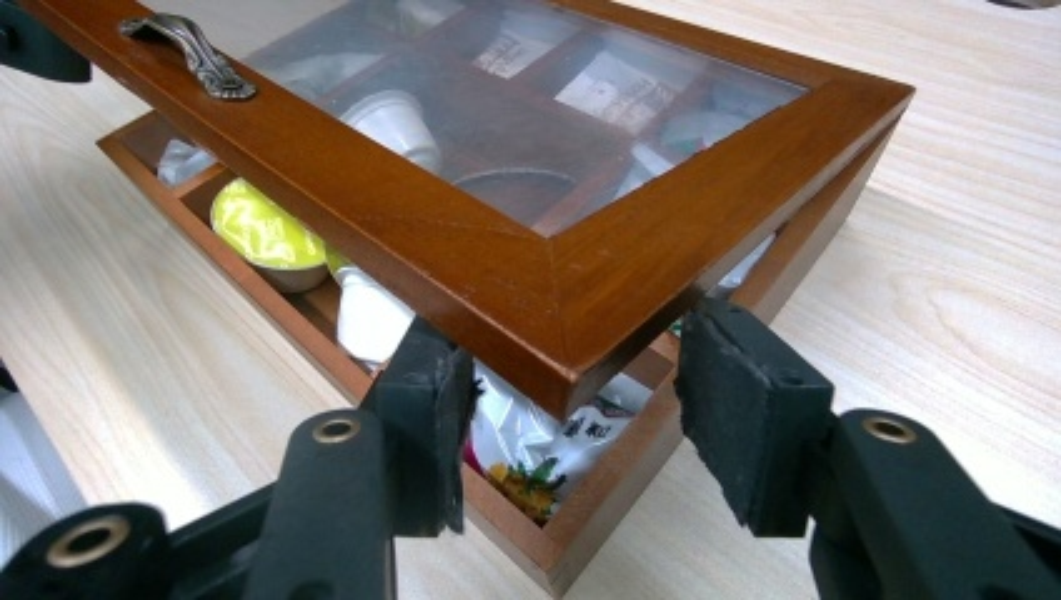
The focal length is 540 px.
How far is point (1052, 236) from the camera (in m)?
0.22
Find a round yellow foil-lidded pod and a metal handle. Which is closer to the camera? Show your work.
Round yellow foil-lidded pod: at (251, 223), depth ≈ 20.3 cm
Metal handle: at (226, 86), depth ≈ 13.0 cm
Depths: 13.0 < 20.3
Answer: metal handle
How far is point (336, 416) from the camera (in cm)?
7.0
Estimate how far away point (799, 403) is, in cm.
6.9
